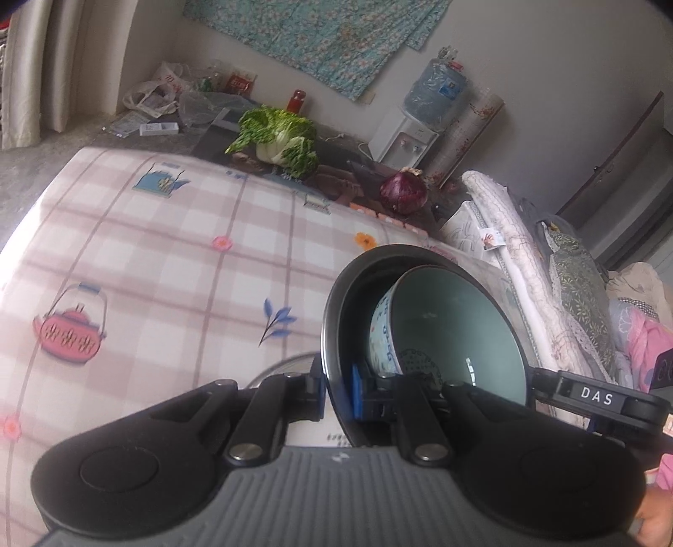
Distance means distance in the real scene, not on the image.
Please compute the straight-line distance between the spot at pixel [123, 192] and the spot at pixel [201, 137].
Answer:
The distance is about 26.7 centimeters.
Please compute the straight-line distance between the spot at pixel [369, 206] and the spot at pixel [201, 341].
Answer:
The distance is about 45.2 centimeters.
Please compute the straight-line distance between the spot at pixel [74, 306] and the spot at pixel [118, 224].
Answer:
The distance is about 10.6 centimeters.
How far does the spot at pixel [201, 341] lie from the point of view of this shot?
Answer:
Its depth is about 24.4 centimeters.
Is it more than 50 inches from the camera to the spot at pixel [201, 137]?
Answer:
No
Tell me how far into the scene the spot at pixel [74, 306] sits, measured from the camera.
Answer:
It's about 19.8 centimeters away.
